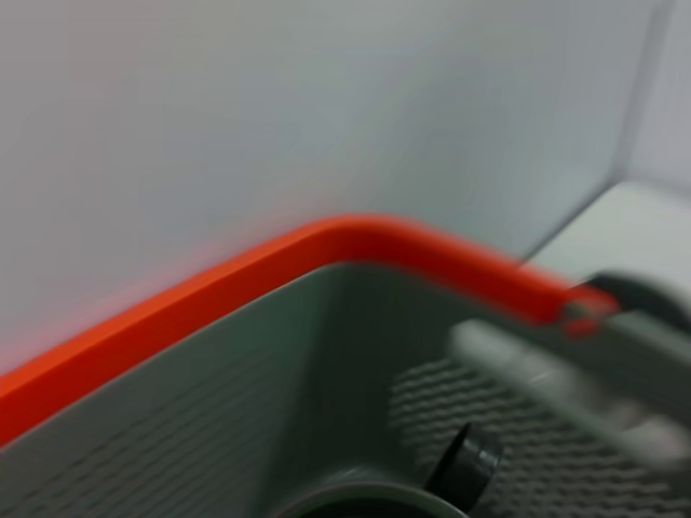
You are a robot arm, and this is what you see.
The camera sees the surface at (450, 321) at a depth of 13.0 inches.
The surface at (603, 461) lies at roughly 12.1 inches from the camera.
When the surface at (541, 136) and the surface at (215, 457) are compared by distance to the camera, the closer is the surface at (215, 457).
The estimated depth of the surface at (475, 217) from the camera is 20.1 inches.
